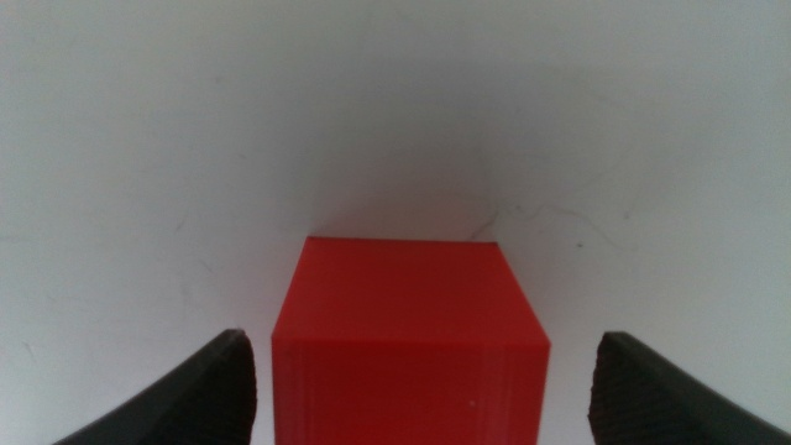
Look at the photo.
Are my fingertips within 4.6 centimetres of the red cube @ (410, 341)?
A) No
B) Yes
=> B
